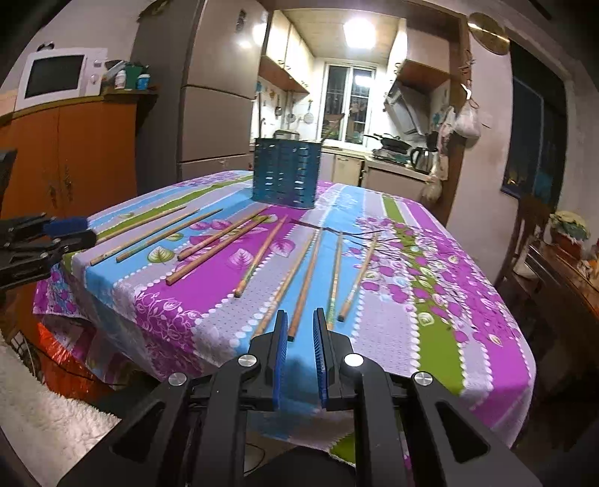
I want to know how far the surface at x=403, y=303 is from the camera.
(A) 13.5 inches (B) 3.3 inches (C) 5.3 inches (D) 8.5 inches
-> D
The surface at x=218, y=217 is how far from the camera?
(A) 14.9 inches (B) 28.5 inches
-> A
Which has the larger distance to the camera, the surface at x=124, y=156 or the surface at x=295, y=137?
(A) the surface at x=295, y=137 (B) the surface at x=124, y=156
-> A
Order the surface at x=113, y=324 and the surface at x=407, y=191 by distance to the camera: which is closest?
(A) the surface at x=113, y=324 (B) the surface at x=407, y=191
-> A
